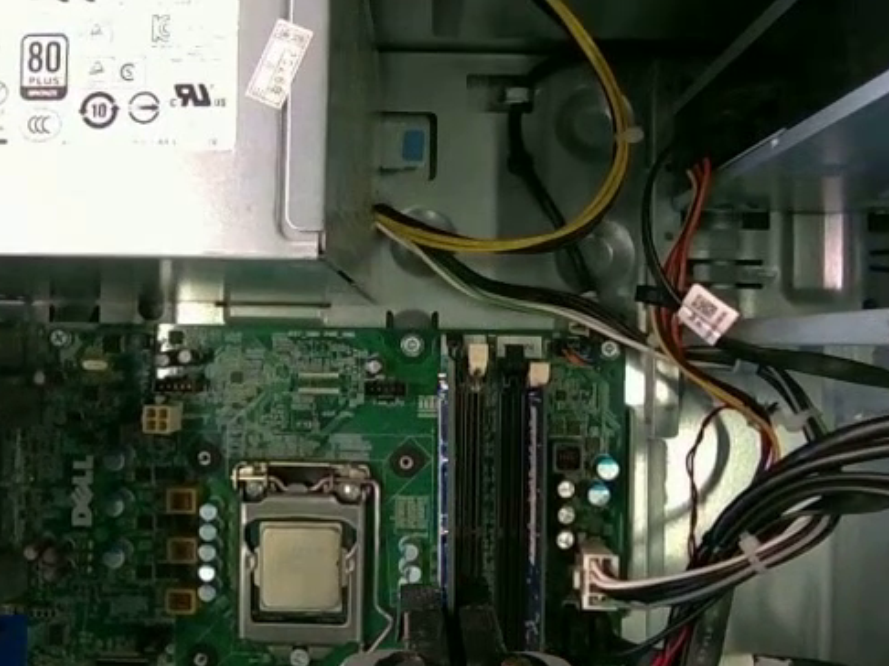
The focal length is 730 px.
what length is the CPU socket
0.065 meters
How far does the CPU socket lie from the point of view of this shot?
0.263 meters
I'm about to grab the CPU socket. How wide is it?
0.044 meters
